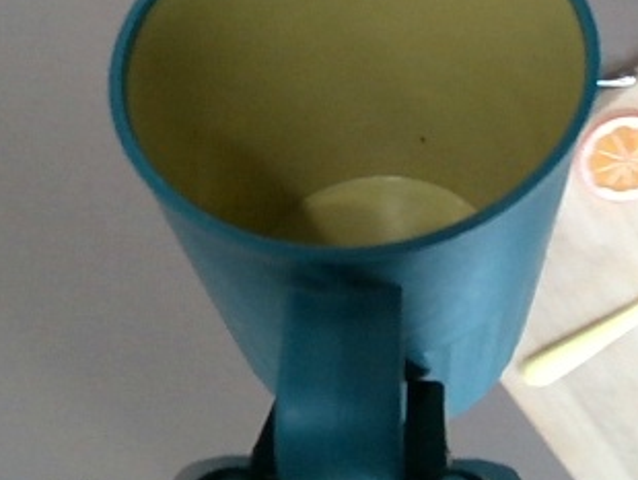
How far is the spot at (40,254) from me, looking through this camera? Measure in cm. Return JSON.
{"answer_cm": 48.1}

Does the spot at (58,101) appear deeper in the image than the spot at (33,345)? Return JSON.
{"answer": false}

Say the depth of the spot at (346,456). Measure in cm. Return JSON.
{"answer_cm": 11.1}

I'm trying to figure out how much farther back the spot at (340,50) is than the spot at (474,242). Any idea? Measure in cm. Return JSON.
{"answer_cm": 5.8}

How much distance lies between the spot at (40,254) and the spot at (33,345), point to point? Measure in cm. Return JSON.
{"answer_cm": 6.2}

In this picture, how far from the camera is the spot at (192,349)? Measure in cm. Return JSON.
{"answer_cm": 52.4}

